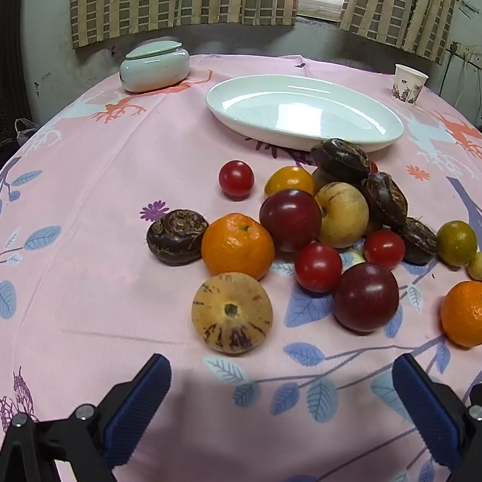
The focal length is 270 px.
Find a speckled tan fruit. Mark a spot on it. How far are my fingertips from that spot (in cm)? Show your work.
Where the fingertips would meet: pixel (280, 348), depth ≈ 13.1 cm
Speckled tan fruit: pixel (232, 313), depth ≈ 12.8 cm
Ahead = object depth - fingertip depth = 12.8 - 13.1 = -0.3 cm
Right of the fingertips ≈ -2.3 cm
Down from the fingertips ≈ -1.8 cm
Straight-line distance = √(ahead² + right² + down²) = √((-0.3)² + (-2.3)² + (-1.8)²) = 2.9 cm
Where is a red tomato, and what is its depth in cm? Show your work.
Position in the image: (318, 263)
Opposite edges: (307, 289), (328, 246)
Size in pixels = √((328 - 307)² + (289 - 246)²) = 48 px
Physical size ≈ 2.9 cm
Depth = focal length × physical size / size in pixels = 270 × 2.9 / 48 = 16.3 cm
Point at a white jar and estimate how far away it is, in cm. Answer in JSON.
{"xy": [156, 64], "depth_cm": 32.4}
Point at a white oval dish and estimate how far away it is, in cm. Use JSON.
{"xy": [289, 111], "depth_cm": 32.0}
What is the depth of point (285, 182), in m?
0.193
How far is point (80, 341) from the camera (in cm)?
13.2
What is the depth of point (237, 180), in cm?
20.3
